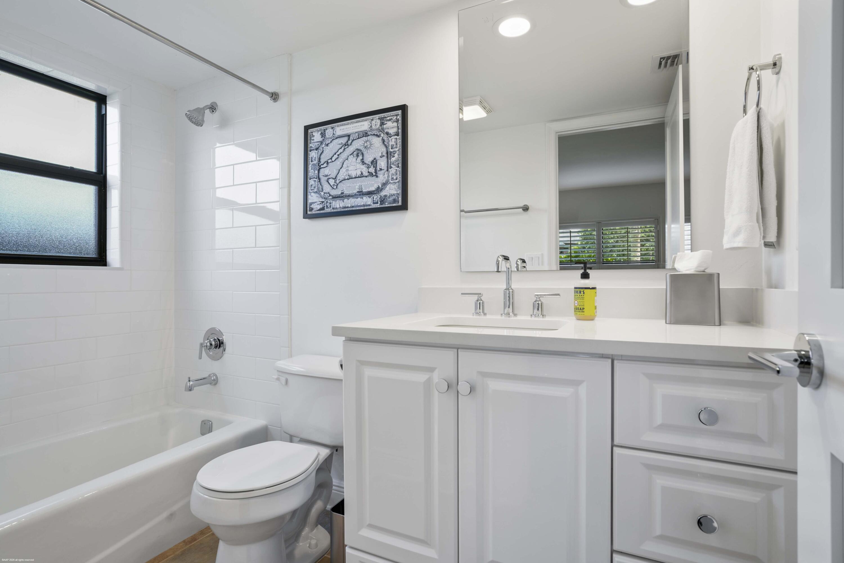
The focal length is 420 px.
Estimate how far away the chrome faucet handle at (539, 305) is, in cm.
139.2
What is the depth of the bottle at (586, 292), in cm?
135.3
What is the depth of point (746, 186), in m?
1.008
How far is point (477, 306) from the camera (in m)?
1.478
